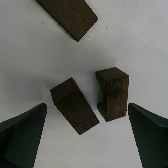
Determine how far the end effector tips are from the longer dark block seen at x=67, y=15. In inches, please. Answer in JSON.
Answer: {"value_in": 3.4}
